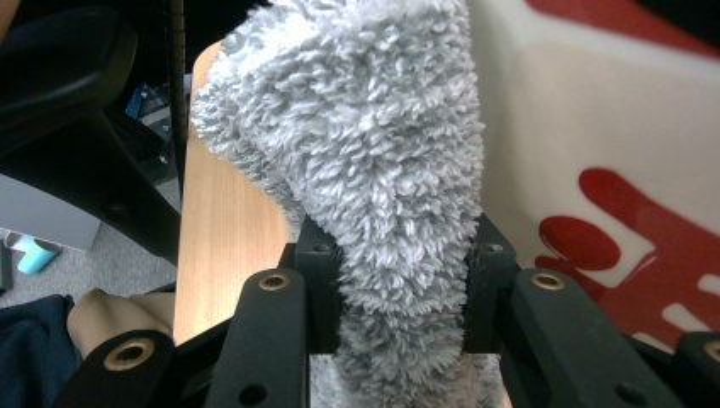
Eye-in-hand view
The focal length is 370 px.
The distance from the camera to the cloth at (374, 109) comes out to 0.07 m.
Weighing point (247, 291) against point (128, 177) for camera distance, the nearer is point (247, 291).
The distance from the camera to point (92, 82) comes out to 0.21 m.
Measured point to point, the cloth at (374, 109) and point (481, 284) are 0.04 m apart.
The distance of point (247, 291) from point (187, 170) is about 0.26 m.
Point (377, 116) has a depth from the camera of 0.07 m.
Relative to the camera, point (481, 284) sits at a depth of 0.08 m.
